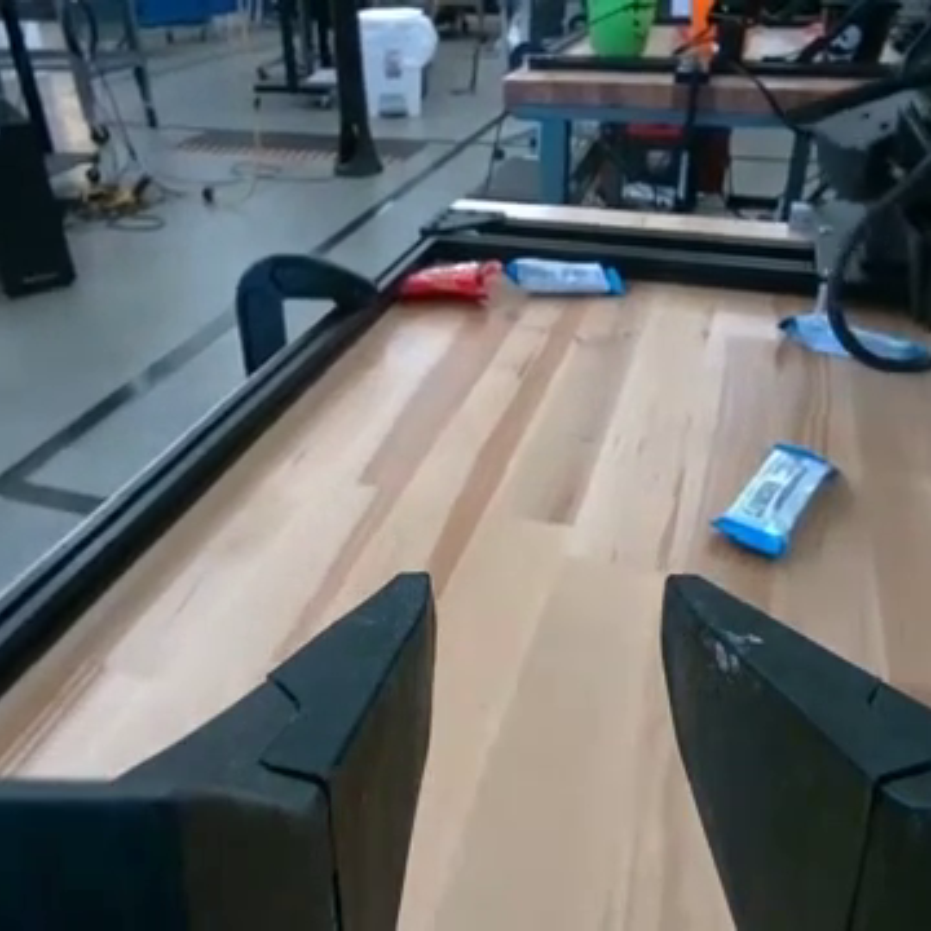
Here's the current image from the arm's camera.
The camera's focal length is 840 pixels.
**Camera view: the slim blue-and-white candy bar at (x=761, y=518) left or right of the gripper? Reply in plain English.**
To grasp the slim blue-and-white candy bar at (x=761, y=518), the jaws have to slide right.

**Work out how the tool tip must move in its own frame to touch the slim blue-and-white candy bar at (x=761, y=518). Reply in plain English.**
Measured from the fingertips in the gripper's own frame, the slim blue-and-white candy bar at (x=761, y=518) lies 118 mm right, 96 mm down and 258 mm forward.

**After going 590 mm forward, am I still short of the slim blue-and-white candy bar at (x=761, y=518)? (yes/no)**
No.

